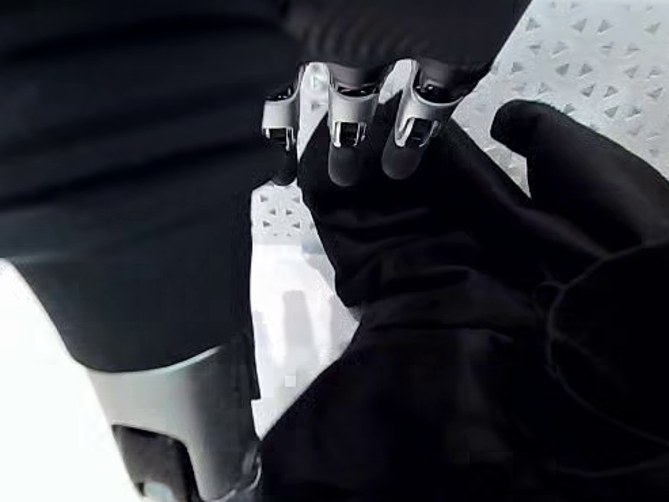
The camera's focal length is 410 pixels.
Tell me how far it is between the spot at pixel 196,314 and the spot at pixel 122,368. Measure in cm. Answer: Close to 1.4 cm.
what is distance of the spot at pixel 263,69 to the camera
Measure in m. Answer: The spot at pixel 263,69 sits about 0.056 m away.
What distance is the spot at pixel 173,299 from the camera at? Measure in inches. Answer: It's roughly 2.1 in from the lens.
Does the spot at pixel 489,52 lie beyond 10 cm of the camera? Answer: nope
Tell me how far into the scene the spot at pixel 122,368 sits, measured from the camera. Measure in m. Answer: The camera is 0.056 m from the spot at pixel 122,368.
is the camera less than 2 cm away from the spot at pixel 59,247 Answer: nope
